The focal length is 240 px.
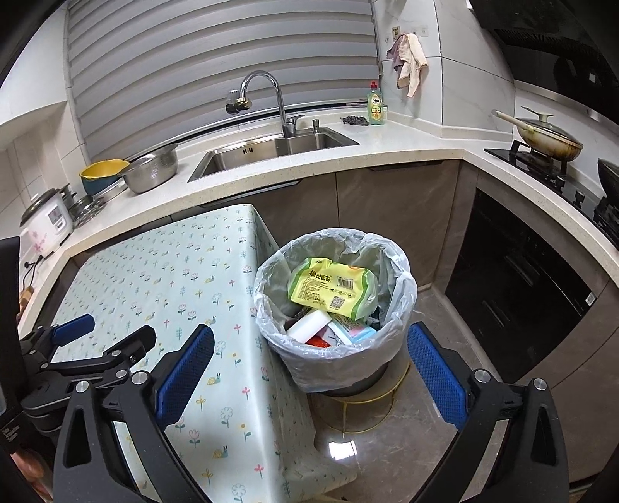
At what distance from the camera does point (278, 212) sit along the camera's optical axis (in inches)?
27.80

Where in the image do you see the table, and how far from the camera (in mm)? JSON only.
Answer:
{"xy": [163, 279], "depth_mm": 428}

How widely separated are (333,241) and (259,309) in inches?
7.83

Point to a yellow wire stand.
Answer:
[360,406]

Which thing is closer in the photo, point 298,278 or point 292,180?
point 298,278

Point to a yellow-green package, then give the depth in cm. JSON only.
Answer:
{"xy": [333, 290], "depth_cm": 41.8}

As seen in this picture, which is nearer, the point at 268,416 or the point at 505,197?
the point at 268,416

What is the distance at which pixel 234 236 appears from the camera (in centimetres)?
50.6

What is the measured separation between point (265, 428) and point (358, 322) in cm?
25.8

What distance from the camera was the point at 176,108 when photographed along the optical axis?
2.839ft

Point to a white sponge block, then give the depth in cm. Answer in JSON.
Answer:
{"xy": [310, 327], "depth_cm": 42.6}

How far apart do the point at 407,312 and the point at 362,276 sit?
0.100m

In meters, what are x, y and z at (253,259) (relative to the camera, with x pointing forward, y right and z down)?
(0.445, -0.109, -0.001)

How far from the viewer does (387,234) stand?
0.871m

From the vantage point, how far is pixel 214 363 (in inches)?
11.07

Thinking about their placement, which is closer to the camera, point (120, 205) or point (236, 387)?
point (236, 387)

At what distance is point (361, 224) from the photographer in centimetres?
81.0

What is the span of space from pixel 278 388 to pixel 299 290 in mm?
194

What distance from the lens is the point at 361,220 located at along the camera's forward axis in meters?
0.800

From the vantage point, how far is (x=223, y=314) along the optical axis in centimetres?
34.3

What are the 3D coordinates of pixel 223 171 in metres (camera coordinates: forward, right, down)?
(0.677, -0.273, -0.275)

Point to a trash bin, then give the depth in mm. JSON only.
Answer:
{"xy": [341, 360], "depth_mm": 289}

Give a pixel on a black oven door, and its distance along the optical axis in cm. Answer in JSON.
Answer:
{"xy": [515, 279], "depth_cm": 60.6}
